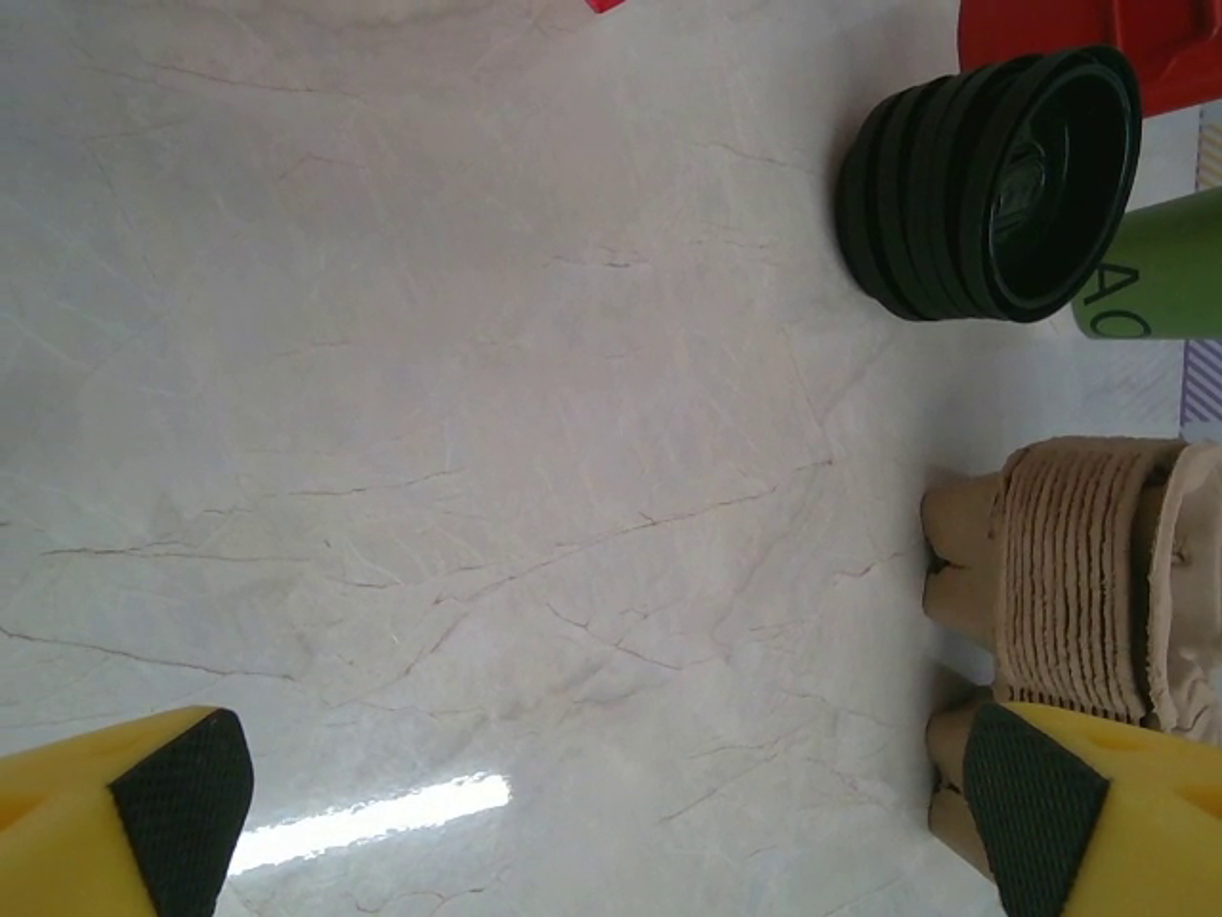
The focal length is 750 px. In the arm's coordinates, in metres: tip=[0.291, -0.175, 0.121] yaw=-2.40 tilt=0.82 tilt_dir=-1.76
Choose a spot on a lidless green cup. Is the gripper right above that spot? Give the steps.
Lidless green cup: pixel (1156, 287)
Going straight down, the gripper lands at: (310, 616)
Error right in the picture ≈ 0.404 m
Error up in the picture ≈ 0.122 m
Picture right, in the arm's axes = (cos(yaw), sin(yaw)) = (cos(-2.40), sin(-2.40)) = (-0.737, -0.675)
Picture up, in the arm's axes = (-sin(yaw), cos(yaw)) = (0.675, -0.737)
Move = error right × picture right + error up × picture up = 0.404 × (-0.737, -0.675) + 0.122 × (0.675, -0.737) = (-0.215, -0.363) m
Goal = tip + move = (0.291, -0.175) + (-0.215, -0.363) = (0.076, -0.538) m
Distance to move = √((-0.215)² + (-0.363)²) = 0.422 m
Lined up (within 0.02 m)? 0.422 ≥ 0.02, so no
